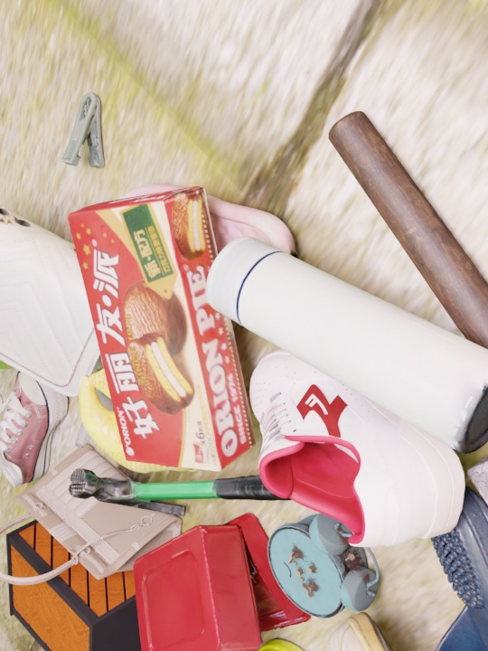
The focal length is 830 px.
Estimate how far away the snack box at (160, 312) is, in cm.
72.1
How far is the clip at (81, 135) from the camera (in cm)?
84.1
